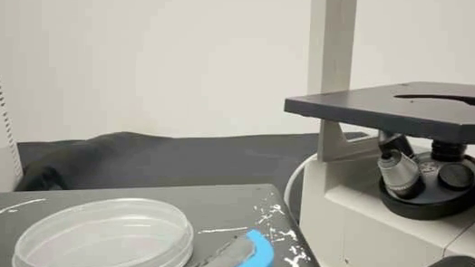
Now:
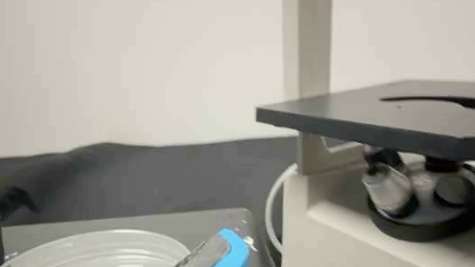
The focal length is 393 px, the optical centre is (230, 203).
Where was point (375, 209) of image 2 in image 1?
[386, 191]
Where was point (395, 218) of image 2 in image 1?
[403, 199]
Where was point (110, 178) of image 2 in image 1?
[133, 164]
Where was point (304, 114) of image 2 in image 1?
[327, 105]
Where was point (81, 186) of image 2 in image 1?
[106, 171]
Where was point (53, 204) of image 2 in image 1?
[82, 184]
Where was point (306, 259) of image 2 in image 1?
[321, 236]
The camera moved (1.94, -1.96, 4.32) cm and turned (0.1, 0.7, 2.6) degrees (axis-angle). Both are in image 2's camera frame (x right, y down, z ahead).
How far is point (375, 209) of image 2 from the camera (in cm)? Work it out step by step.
Same point in image 1: (386, 191)
Lens distortion: small
Without the rotation = (386, 191) rotated by (-0.1, -0.7, -2.6) degrees = (380, 185)
Parallax in y = 185 - 209 = -24 px
Pixels from centre = 185 - 203 = -18 px
Depth = (focal length · move down - pixels from centre · move ahead) / parallax = (393 · (-1.96) - (-18) · 4.32) / (-24) = (-770.28 - (-77.76)) / (-24) = -692.52 / (-24) = 28.9 cm
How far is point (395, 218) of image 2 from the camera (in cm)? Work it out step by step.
Same point in image 1: (403, 199)
Lens distortion: small
Without the rotation = (403, 199) rotated by (-0.1, -0.7, -2.6) degrees = (397, 192)
Parallax in y = 192 - 218 = -26 px
Pixels from centre = 192 - 203 = -11 px
Depth = (focal length · move down - pixels from centre · move ahead) / parallax = (393 · (-1.96) - (-11) · 4.32) / (-26) = (-770.28 - (-47.52)) / (-26) = -722.76 / (-26) = 27.8 cm
